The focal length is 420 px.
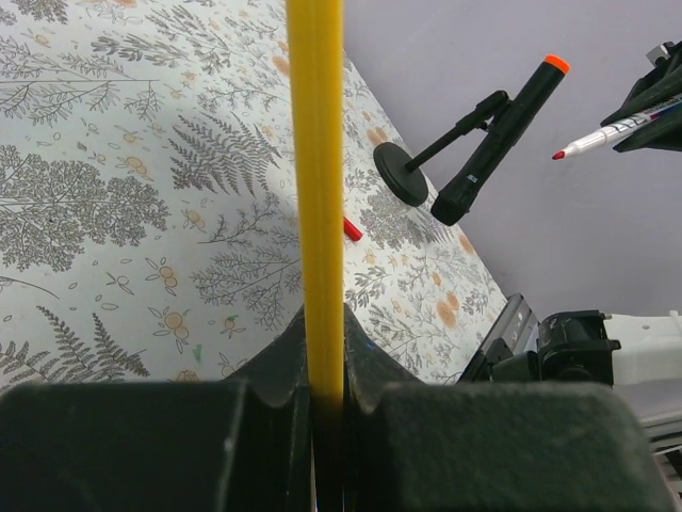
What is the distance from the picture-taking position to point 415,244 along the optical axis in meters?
0.59

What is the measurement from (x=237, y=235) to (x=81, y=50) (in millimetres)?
197

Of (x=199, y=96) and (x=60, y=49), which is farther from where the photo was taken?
(x=199, y=96)

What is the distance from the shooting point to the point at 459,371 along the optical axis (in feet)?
1.66

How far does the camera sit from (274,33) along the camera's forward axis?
612 mm

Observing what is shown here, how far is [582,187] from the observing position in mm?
675

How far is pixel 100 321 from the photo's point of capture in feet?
0.81

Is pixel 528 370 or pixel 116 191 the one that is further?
pixel 528 370

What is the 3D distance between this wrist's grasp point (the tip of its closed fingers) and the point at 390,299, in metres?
0.34

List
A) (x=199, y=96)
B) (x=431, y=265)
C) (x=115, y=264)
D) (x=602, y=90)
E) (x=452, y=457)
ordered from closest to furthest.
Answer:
1. (x=452, y=457)
2. (x=115, y=264)
3. (x=199, y=96)
4. (x=431, y=265)
5. (x=602, y=90)

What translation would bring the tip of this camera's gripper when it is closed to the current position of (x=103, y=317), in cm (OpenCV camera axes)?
(-13.7, 1.7, 10.1)

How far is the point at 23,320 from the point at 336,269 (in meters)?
0.23

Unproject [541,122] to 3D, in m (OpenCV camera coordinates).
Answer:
(0.345, -0.227, 0.683)

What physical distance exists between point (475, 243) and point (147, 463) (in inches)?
31.92

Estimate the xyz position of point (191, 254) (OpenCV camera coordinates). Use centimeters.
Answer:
(-10.7, -0.4, 31.7)

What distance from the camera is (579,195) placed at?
68.0 cm

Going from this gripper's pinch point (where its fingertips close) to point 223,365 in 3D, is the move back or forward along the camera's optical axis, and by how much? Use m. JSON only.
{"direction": "forward", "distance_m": 0.140}

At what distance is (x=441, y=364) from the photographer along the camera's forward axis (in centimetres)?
48.5

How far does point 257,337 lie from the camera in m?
0.32

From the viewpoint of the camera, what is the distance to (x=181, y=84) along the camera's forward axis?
0.41m

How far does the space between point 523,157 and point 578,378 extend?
0.41 meters

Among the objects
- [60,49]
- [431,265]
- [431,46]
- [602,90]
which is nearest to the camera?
[60,49]

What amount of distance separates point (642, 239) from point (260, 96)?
2.015 feet

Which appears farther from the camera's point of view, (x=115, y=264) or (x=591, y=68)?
(x=591, y=68)

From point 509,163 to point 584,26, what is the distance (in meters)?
0.22

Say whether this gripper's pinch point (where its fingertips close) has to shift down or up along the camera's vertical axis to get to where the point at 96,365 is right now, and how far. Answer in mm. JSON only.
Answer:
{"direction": "down", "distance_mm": 42}

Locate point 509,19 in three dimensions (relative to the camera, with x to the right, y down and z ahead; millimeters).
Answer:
(289, -391, 673)
